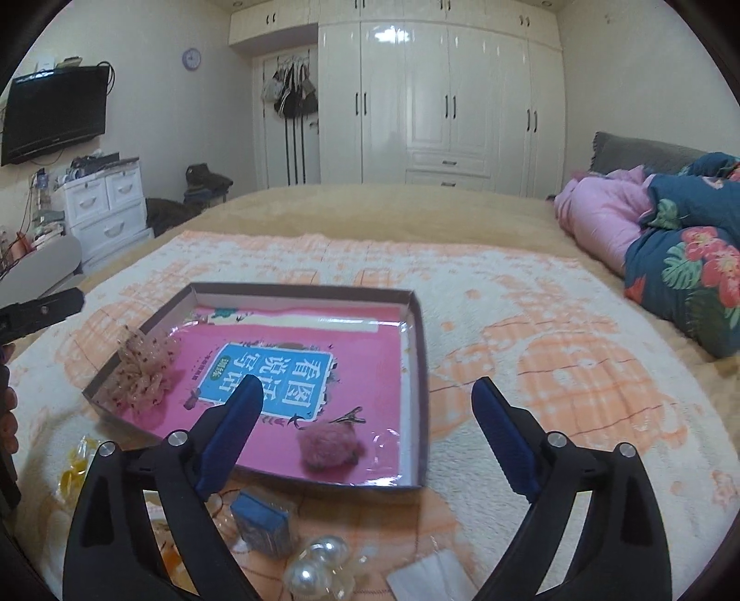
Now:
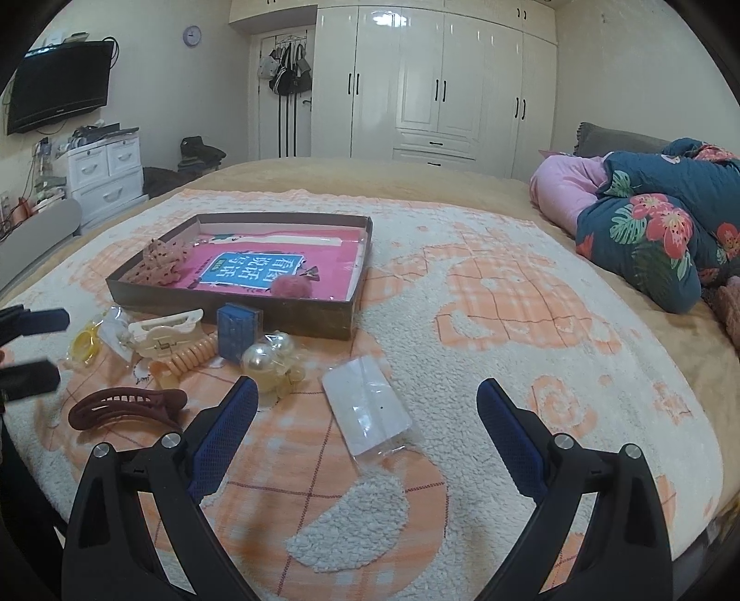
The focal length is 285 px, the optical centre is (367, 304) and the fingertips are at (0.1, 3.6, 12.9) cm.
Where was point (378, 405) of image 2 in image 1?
out of view
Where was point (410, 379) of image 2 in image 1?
[495, 560]
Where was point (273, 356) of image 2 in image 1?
[325, 576]
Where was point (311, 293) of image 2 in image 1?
[357, 450]
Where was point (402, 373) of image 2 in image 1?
[484, 553]
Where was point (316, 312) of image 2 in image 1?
[370, 495]
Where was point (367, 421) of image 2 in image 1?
out of view
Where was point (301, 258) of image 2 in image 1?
[330, 360]
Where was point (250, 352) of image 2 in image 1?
[294, 576]
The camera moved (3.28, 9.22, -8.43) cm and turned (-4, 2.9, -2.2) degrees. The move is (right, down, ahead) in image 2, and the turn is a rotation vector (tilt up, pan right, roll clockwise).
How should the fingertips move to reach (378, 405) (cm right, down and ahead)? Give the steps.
In image 1: out of view, so can't triangulate
Depth ≈ 16.6 cm
Right of the camera ≈ 0.7 cm
Down from the camera ≈ 6.1 cm
Offset = (right, down, depth) − fingertips = (0.7, 6.1, 16.6) − (0.1, 3.6, 12.9) = (0.6, 2.5, 3.7) cm
Between the fingers? no
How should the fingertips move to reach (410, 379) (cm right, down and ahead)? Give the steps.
In image 1: (495, 560)
Lens distortion: too large to triangulate
Depth ≈ 20.2 cm
Right of the camera ≈ 3.1 cm
Down from the camera ≈ 5.5 cm
Offset = (right, down, depth) − fingertips = (3.1, 5.5, 20.2) − (0.1, 3.6, 12.9) = (3.0, 1.9, 7.3) cm
Between the fingers? no
